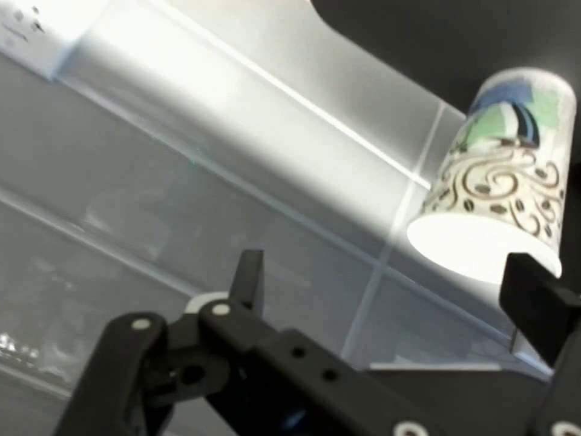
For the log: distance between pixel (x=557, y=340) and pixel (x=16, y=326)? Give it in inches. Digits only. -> 13.9
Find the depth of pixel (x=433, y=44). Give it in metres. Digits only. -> 0.281
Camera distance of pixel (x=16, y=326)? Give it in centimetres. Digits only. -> 33.5
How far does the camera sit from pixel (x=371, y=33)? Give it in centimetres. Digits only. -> 29.9
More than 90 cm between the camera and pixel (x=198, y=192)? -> no
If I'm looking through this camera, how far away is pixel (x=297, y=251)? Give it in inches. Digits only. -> 16.3
